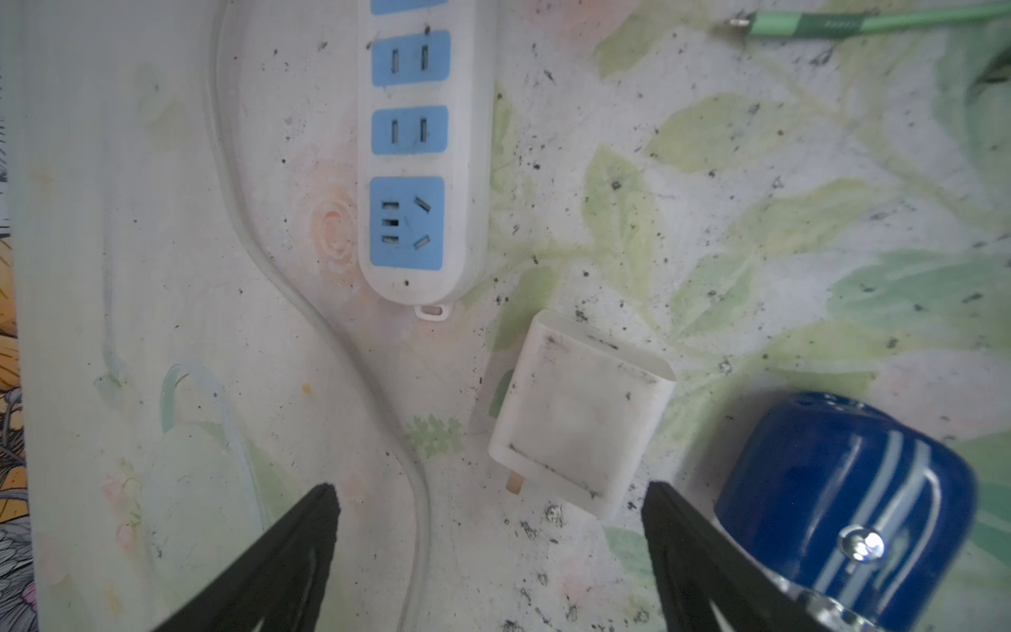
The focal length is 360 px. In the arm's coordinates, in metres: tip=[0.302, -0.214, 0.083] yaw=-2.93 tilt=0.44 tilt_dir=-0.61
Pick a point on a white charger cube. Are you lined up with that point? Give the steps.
White charger cube: pixel (591, 389)
Where the gripper would land: (532, 424)
Offset right in the picture ≈ 0.022 m
Offset up in the picture ≈ 0.016 m
Picture right, in the arm's axes = (cos(yaw), sin(yaw)) = (cos(-2.93), sin(-2.93)) = (-0.978, -0.210)
Picture up, in the arm's axes = (-sin(yaw), cos(yaw)) = (0.210, -0.978)
Move = offset right × picture right + offset up × picture up = 0.022 × (-0.978, -0.210) + 0.016 × (0.210, -0.978) = (-0.018, -0.020) m
Goal = tip + move = (0.302, -0.214) + (-0.018, -0.020) = (0.284, -0.234) m
Distance to move = √((-0.018)² + (-0.020)²) = 0.027 m
Lined up (within 0.02 m)? 0.027 ≥ 0.02, so no
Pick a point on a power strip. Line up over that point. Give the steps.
Power strip: pixel (426, 58)
Where the gripper would land: (532, 424)
Offset right in the picture ≈ -0.045 m
Offset up in the picture ≈ 0.133 m
Picture right, in the arm's axes = (cos(yaw), sin(yaw)) = (cos(-2.93), sin(-2.93)) = (-0.978, -0.210)
Picture up, in the arm's axes = (-sin(yaw), cos(yaw)) = (0.210, -0.978)
Move = offset right × picture right + offset up × picture up = -0.045 × (-0.978, -0.210) + 0.133 × (0.210, -0.978) = (0.072, -0.121) m
Goal = tip + move = (0.302, -0.214) + (0.072, -0.121) = (0.374, -0.335) m
Distance to move = √(0.072² + (-0.121)²) = 0.141 m
Already lined up (within 0.02 m)? 0.141 ≥ 0.02, so no
